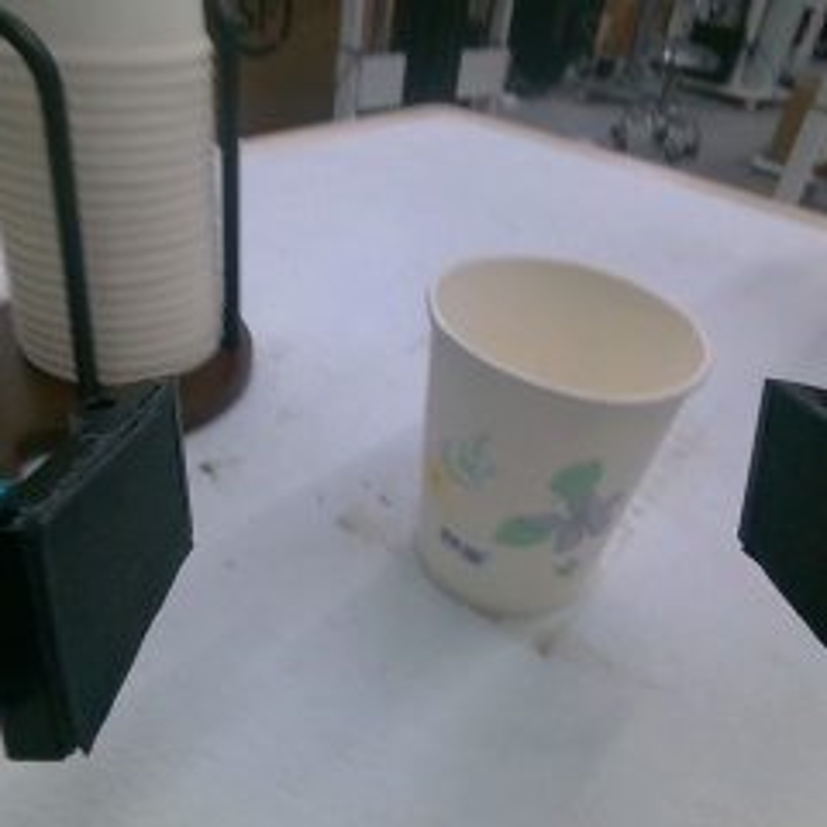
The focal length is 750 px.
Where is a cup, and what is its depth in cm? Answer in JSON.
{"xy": [570, 356], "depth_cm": 22.0}
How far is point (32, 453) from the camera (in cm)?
23.4
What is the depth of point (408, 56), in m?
1.42
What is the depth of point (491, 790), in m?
0.17
